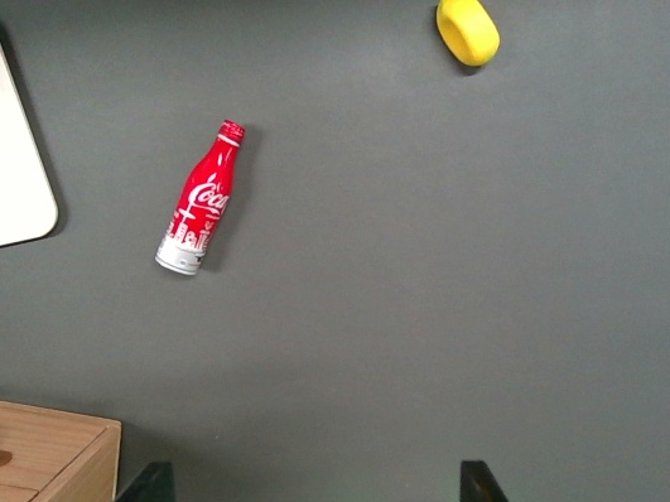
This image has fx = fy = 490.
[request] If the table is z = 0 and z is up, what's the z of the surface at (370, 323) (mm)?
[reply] 0
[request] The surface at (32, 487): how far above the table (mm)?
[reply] 165
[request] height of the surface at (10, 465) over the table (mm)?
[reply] 135
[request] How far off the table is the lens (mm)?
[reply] 628
